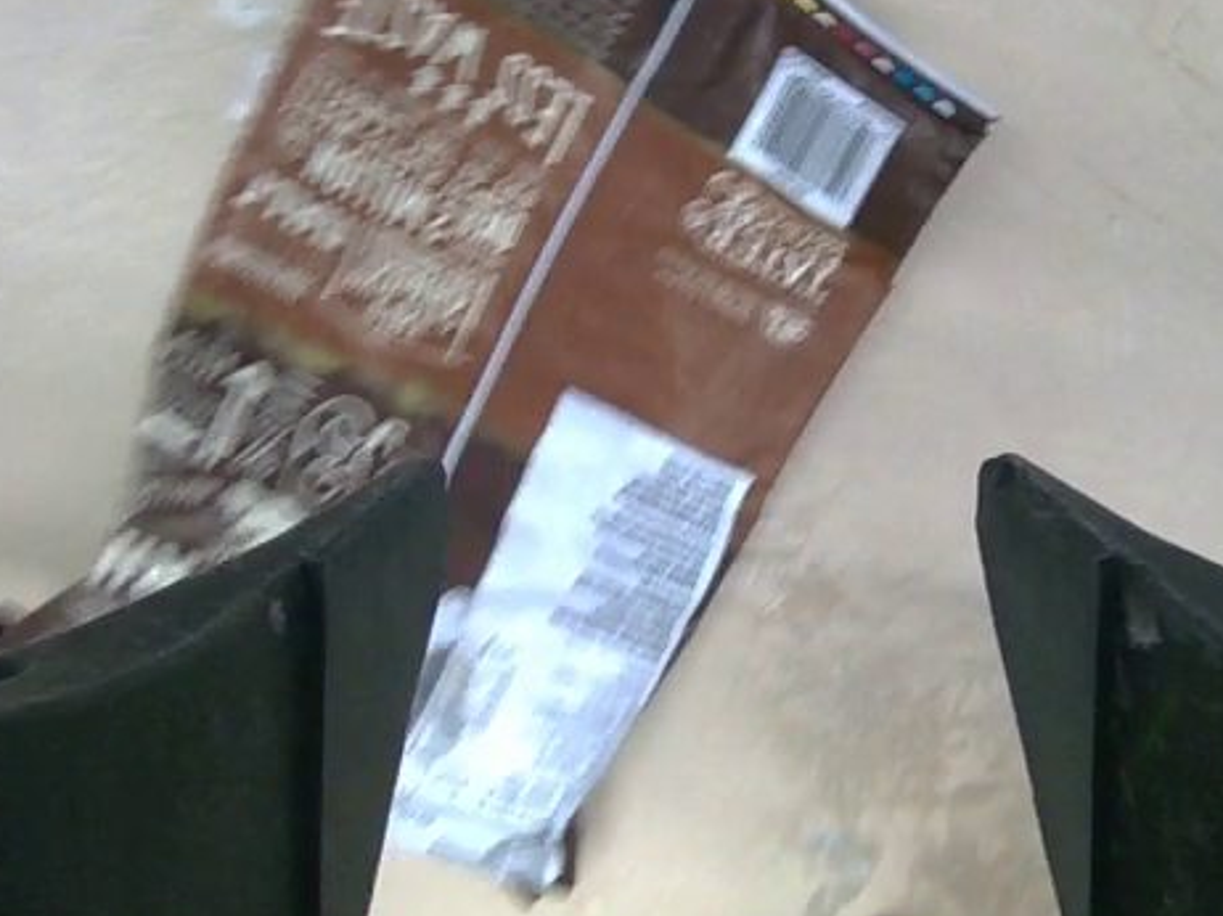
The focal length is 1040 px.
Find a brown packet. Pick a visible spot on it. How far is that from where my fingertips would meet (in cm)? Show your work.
Where the fingertips would meet: at (711, 476), depth ≈ 15.0 cm
Brown packet: at (581, 186), depth ≈ 27.9 cm
Forward = object depth - fingertip depth = 27.9 - 15.0 = 12.9 cm
Right of the fingertips ≈ -3.6 cm
Down from the fingertips ≈ -6.4 cm
Total distance = √(forward² + right² + down²) = √(12.9² + (-3.6)² + (-6.4)²) = 14.8 cm
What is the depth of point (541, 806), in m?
0.278
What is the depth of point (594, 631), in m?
0.281
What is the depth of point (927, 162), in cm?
28.8
